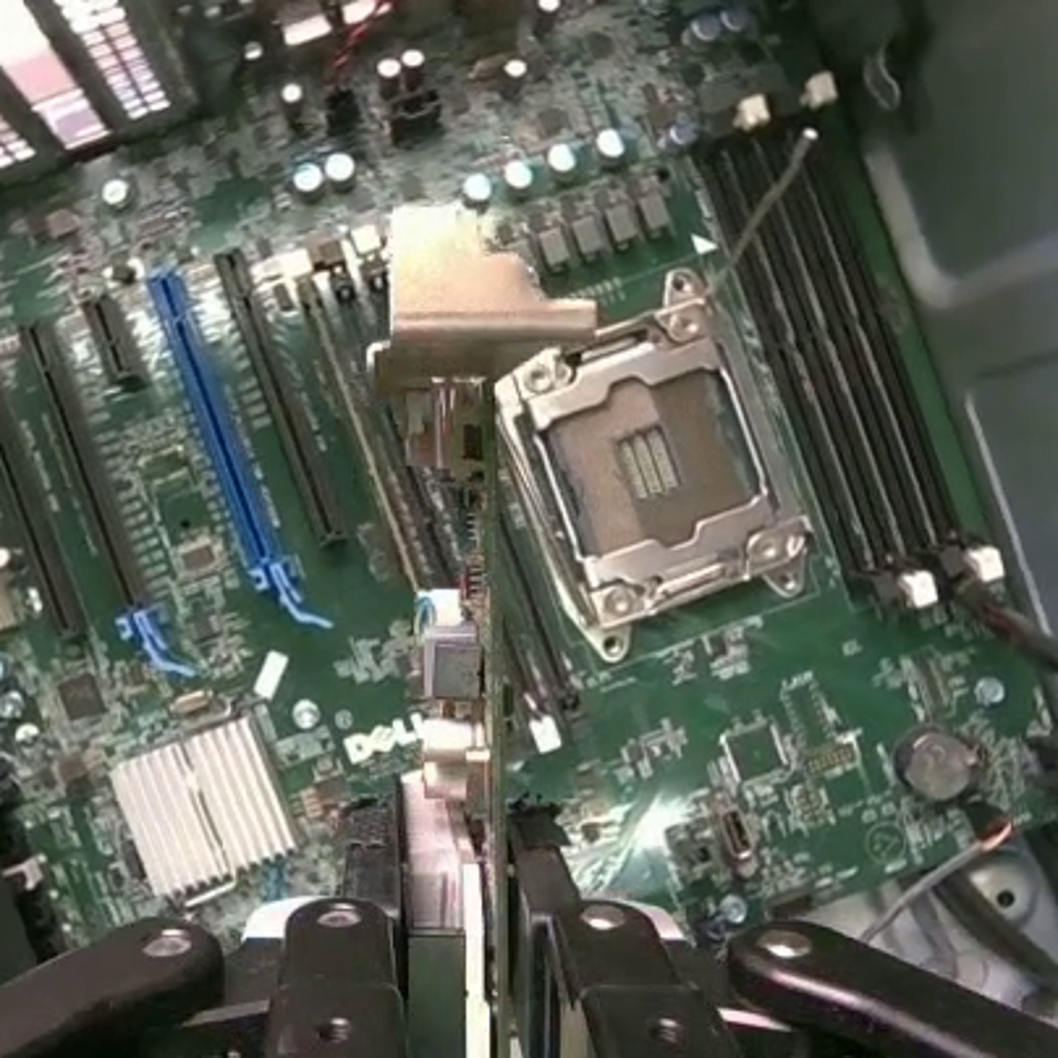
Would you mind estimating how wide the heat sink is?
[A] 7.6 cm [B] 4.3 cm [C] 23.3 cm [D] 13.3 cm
[B] 4.3 cm

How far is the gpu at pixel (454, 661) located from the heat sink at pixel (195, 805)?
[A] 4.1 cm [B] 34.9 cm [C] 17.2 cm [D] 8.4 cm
[C] 17.2 cm

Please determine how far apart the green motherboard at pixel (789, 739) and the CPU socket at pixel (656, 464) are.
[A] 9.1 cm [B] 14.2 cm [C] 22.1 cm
[A] 9.1 cm

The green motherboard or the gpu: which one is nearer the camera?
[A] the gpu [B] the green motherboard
[A] the gpu

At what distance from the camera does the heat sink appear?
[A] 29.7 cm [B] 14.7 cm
[A] 29.7 cm

